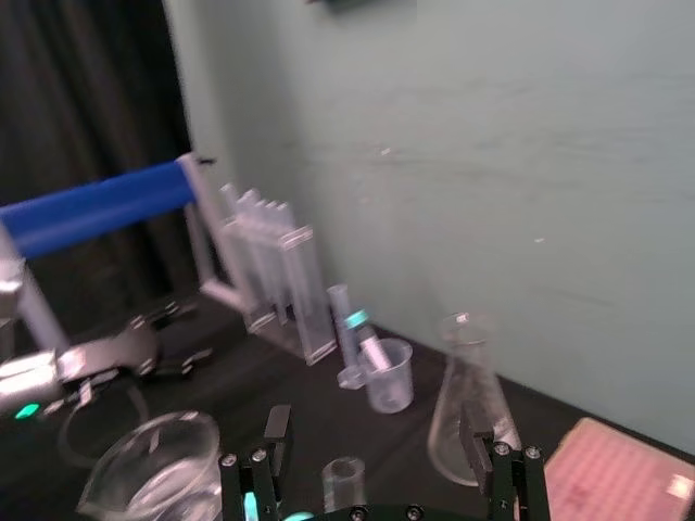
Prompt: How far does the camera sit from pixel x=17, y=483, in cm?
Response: Around 49.5 cm.

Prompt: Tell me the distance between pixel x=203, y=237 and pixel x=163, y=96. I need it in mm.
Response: Around 580 mm.

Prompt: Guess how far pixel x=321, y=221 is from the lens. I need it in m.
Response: Around 1.162 m.

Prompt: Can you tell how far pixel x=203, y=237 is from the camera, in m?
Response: Around 0.818 m.

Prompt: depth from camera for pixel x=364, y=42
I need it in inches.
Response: Around 31.8 in.

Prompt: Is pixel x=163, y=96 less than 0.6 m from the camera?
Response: No.

